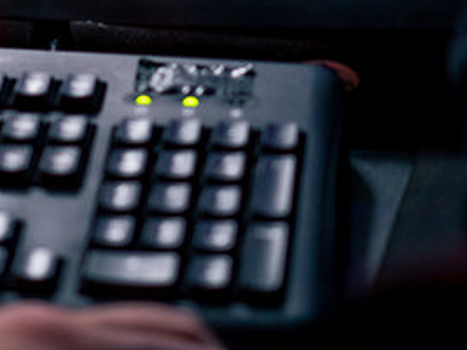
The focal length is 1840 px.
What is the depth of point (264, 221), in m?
0.719
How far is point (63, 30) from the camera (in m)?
0.844
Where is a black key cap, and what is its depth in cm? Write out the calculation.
Location: (264, 261)
Edges: (259, 301), (268, 223)
Span in the image = √((268 − 259)² + (301 − 223)²) = 79 px
True span ≈ 3.0 cm
Distance from the camera = focal length × true span ÷ span in the image = 1840 × 3.0 ÷ 79 = 69.9 cm
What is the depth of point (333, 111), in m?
0.768
